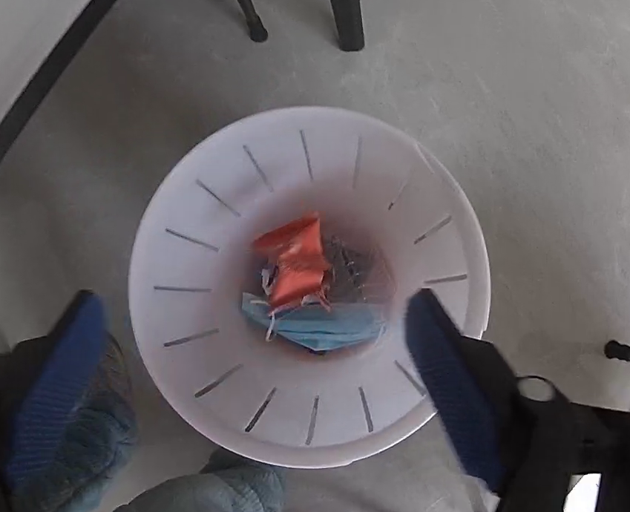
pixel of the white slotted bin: (x=307, y=282)
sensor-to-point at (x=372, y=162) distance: 357 mm
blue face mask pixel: (x=323, y=327)
